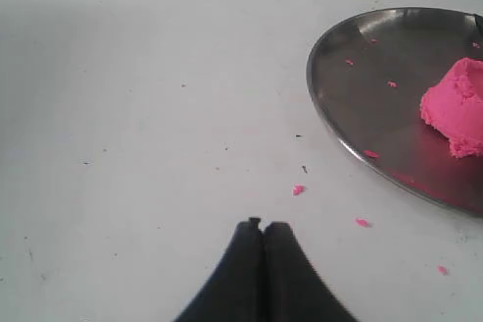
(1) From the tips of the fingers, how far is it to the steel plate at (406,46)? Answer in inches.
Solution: about 14.7 in
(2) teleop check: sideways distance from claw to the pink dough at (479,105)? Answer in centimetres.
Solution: 14.9 cm to the right
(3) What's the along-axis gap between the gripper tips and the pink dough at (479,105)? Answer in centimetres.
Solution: about 21.3 cm
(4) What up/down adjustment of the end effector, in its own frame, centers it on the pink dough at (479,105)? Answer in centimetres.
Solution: 2.9 cm down
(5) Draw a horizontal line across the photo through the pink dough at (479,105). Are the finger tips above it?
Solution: no
